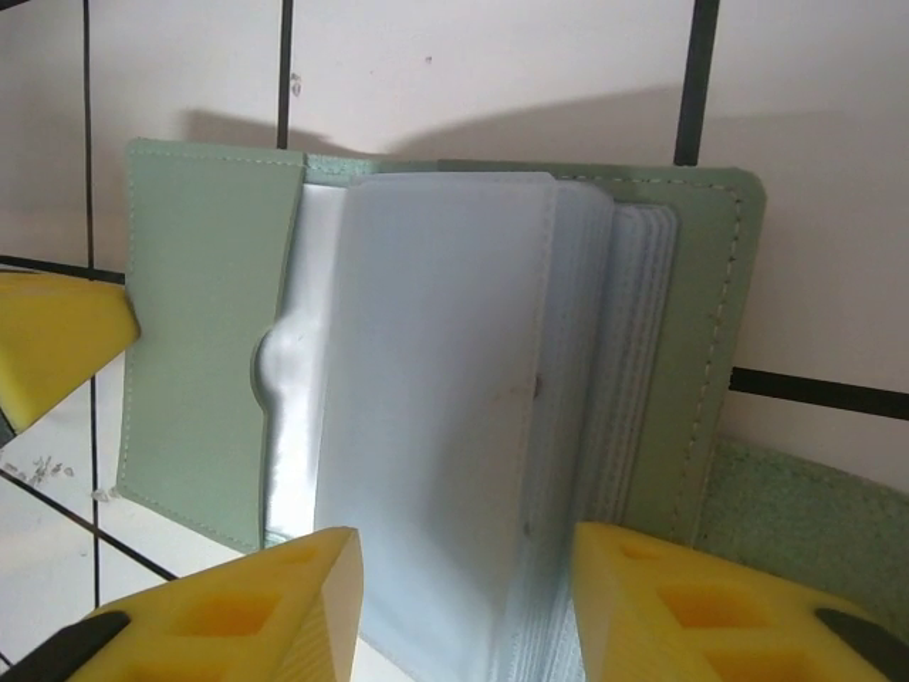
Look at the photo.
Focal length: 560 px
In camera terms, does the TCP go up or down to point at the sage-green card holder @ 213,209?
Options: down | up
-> up
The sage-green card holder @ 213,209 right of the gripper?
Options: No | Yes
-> No
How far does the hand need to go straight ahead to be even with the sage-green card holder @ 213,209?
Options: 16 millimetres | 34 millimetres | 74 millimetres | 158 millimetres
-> 74 millimetres
